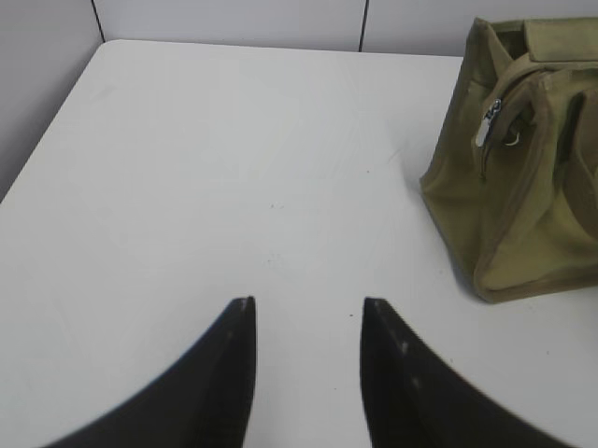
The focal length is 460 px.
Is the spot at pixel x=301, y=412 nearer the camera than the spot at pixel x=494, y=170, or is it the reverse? spot at pixel x=301, y=412
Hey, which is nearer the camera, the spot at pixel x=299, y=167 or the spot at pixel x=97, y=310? spot at pixel x=97, y=310
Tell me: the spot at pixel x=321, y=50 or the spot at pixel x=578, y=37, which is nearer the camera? spot at pixel x=578, y=37
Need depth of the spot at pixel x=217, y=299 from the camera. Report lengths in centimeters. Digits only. 38.8
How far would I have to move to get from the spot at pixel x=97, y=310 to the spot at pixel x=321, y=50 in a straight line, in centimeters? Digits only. 50.2
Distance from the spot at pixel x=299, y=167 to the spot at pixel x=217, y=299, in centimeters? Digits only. 18.3
